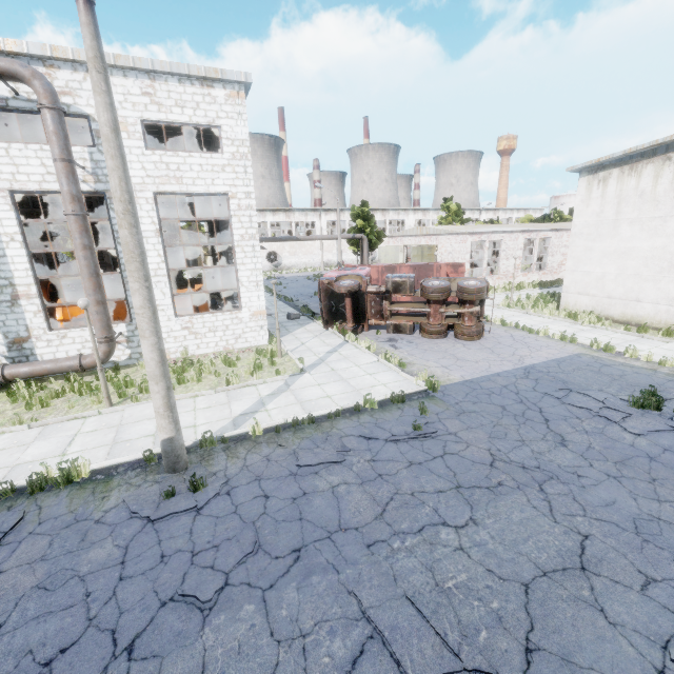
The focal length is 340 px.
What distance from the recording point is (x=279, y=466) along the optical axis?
757cm

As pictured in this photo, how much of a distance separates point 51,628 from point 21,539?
2.23 meters

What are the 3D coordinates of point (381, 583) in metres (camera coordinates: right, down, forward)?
(0.65, 3.57, 4.87)

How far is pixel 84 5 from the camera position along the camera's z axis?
5.23 metres

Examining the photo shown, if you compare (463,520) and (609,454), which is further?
(609,454)

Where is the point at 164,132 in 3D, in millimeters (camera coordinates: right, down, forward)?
(-10474, -12460, 20500)

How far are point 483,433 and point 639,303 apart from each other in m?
14.7

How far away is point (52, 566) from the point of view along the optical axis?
539 cm

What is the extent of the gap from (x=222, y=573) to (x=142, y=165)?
14.2m

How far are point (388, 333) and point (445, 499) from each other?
38.5ft

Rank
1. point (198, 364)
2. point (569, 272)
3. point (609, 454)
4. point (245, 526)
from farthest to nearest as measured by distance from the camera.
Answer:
point (569, 272) → point (198, 364) → point (609, 454) → point (245, 526)

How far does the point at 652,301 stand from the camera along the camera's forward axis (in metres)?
16.3

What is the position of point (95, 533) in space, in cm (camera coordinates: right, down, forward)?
(-428, 348, 597)

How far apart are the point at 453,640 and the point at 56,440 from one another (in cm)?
1005

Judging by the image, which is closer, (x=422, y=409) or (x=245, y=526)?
(x=245, y=526)

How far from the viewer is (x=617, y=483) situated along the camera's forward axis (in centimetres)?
665

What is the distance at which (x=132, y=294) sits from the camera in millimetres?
6410

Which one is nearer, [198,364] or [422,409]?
[422,409]

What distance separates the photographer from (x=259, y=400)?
1064 centimetres

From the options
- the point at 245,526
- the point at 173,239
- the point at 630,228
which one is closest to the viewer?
the point at 245,526

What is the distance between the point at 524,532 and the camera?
5656 millimetres

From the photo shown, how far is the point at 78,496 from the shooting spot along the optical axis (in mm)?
6879

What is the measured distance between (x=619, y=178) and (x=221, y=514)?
22423mm
